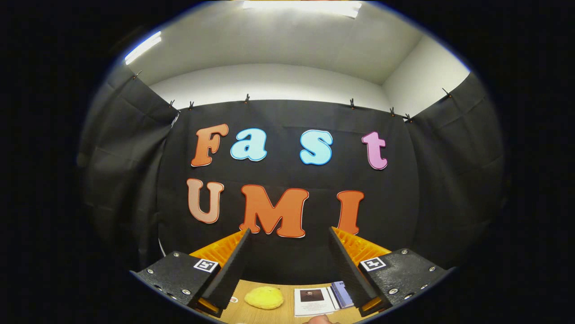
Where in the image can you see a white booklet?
(314, 300)

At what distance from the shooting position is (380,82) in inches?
87.25

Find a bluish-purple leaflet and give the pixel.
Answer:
(342, 293)

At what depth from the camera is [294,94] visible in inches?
75.25

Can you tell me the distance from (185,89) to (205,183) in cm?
244.6

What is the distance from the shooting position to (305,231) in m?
0.707

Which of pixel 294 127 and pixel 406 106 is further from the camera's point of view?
pixel 406 106

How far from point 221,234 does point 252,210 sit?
0.857 feet

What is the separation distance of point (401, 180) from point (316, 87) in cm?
198.9

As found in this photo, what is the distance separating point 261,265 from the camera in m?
0.627

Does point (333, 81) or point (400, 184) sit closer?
point (400, 184)

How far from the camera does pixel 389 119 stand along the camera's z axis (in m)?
1.028

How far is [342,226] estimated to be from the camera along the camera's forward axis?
28.35 inches

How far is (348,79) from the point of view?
2212 mm

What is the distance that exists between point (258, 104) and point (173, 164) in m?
0.834

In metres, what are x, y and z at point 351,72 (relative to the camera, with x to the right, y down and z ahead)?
(1.204, -2.185, 2.171)

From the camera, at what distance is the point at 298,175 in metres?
0.823

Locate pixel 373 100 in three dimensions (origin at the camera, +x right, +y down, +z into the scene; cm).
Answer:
(151.4, -142.4, 212.3)
